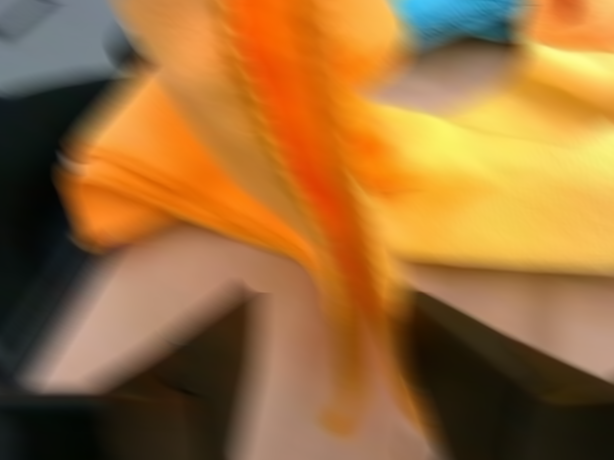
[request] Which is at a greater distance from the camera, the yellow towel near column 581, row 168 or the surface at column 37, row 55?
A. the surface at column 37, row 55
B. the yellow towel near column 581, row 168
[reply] A. the surface at column 37, row 55
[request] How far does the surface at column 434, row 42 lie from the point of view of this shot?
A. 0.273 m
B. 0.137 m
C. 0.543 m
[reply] A. 0.273 m
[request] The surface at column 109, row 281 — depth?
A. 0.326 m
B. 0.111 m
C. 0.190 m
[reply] C. 0.190 m
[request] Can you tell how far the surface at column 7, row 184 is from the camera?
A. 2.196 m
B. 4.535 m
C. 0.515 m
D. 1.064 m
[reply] C. 0.515 m
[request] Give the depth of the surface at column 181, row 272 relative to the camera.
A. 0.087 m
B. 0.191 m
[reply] B. 0.191 m
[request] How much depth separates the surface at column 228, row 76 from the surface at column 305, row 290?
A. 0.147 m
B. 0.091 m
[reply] B. 0.091 m
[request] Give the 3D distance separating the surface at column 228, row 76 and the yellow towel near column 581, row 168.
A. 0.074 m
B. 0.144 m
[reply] B. 0.144 m
